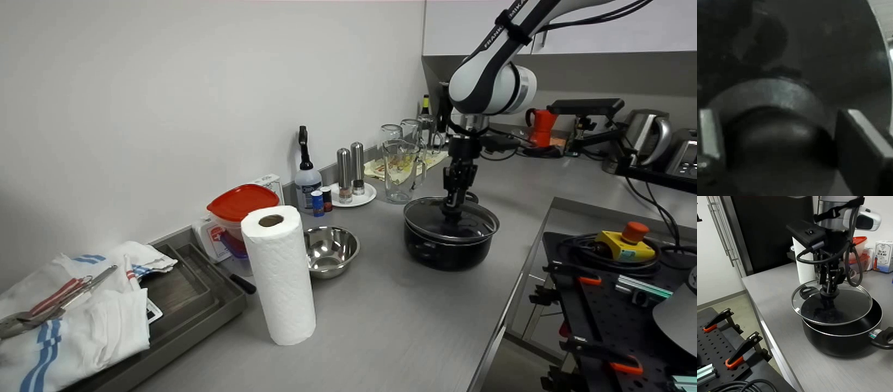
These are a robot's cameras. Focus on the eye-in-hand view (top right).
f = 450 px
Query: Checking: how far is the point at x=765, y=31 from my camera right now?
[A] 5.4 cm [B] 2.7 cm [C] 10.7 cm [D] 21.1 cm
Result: [D]
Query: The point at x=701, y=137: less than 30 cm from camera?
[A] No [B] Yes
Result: [B]
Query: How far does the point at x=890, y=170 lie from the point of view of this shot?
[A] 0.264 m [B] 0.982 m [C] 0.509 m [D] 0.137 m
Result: [D]
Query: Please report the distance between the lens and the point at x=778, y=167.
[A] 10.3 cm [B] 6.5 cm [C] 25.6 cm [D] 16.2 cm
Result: [D]
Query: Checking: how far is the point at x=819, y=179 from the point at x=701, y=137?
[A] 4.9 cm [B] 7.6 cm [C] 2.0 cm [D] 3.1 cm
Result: [A]
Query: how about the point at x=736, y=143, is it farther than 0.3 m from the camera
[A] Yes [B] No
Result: [B]
